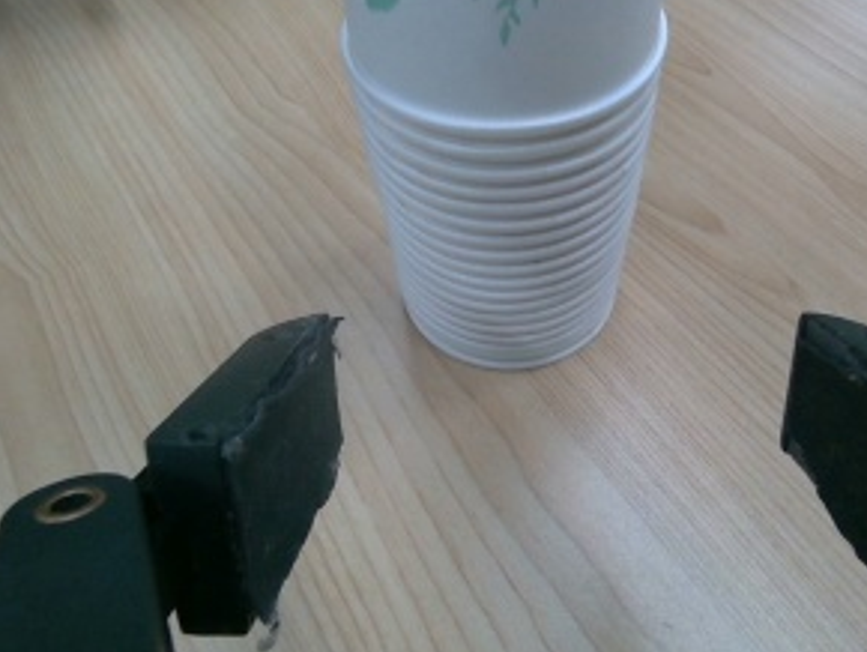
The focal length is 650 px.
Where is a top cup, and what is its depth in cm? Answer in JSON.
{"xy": [491, 43], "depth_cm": 11.5}
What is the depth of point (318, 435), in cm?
9.0
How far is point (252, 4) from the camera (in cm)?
31.9
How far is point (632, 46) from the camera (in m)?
0.126
